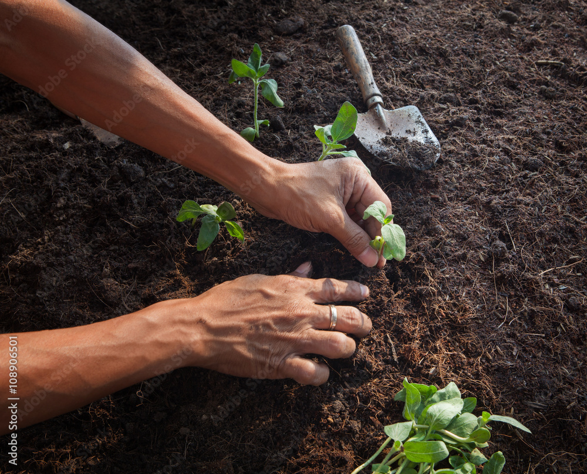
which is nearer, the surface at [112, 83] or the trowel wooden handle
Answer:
The surface at [112, 83].
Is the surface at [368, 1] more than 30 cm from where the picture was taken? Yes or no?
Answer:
Yes.
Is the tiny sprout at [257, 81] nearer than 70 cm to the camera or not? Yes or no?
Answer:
Yes.
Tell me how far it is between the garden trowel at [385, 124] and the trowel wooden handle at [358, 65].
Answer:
7.4 cm.
